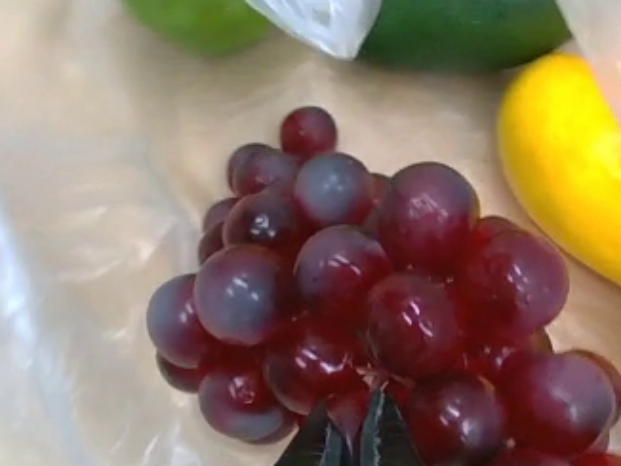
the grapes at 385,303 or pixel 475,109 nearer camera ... the grapes at 385,303
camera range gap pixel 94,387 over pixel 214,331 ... 85 mm
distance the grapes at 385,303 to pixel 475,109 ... 149 mm
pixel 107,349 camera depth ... 251 mm
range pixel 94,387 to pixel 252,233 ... 104 mm
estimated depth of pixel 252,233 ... 175 mm
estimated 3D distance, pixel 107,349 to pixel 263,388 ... 102 mm
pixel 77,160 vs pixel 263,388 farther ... pixel 77,160
